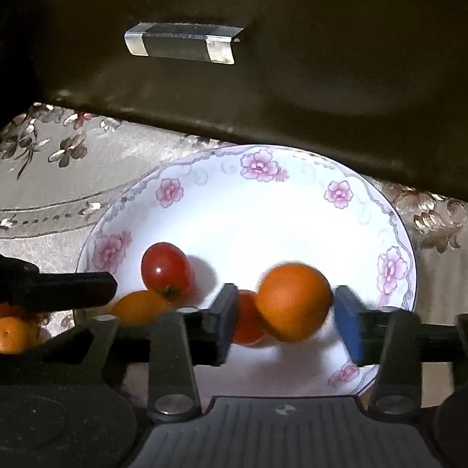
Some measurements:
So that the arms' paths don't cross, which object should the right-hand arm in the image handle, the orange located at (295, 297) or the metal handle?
the orange

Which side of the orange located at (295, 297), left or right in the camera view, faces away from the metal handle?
right

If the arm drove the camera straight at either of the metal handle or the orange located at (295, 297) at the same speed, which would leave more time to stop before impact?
the metal handle

